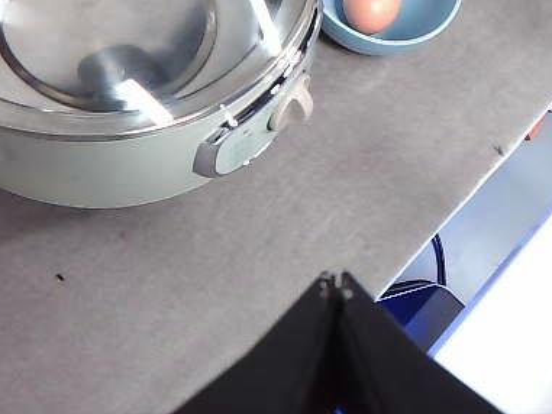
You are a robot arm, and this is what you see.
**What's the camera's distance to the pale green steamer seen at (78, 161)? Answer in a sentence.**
I'd estimate 0.322 metres.

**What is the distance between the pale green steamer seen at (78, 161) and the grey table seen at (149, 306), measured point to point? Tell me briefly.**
Around 0.134 metres.

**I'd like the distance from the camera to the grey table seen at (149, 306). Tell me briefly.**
Looks like 0.426 metres.

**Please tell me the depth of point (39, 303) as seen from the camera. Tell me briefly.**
Somewhere near 0.418 metres.

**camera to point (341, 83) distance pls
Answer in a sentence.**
I'd say 0.482 metres.

